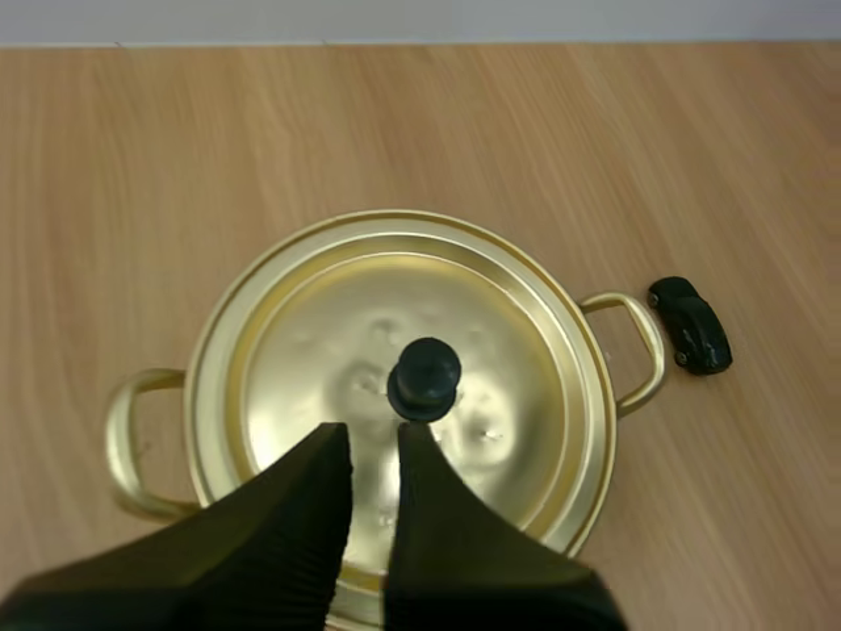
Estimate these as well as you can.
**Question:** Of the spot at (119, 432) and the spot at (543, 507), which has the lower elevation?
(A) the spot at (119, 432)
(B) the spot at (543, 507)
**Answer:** (B) the spot at (543, 507)

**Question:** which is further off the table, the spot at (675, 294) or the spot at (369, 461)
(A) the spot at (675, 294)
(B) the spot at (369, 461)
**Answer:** (B) the spot at (369, 461)

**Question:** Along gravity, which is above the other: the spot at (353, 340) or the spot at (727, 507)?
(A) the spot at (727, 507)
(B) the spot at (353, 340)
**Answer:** (B) the spot at (353, 340)

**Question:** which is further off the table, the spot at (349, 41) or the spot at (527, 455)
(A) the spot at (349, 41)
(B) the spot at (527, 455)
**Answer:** (B) the spot at (527, 455)

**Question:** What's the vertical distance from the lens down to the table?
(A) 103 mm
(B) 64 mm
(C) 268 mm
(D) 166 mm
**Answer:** (C) 268 mm

